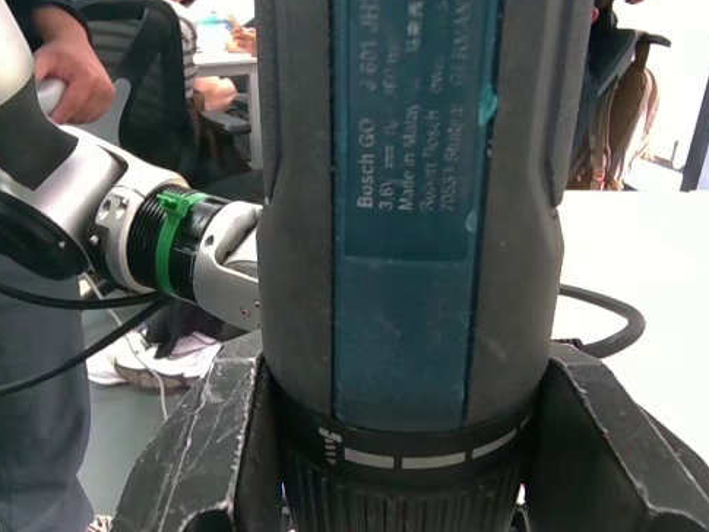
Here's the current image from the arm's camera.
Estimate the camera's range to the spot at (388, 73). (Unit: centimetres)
Its depth is about 5.8 cm.

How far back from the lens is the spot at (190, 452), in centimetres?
Estimated at 6.1 cm.

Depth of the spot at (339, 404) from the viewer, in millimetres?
Approximately 68 mm.

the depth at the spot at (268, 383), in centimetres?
Somewhere near 7.5 cm.

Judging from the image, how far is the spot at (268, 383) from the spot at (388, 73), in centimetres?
4.1 cm

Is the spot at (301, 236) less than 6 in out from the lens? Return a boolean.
True

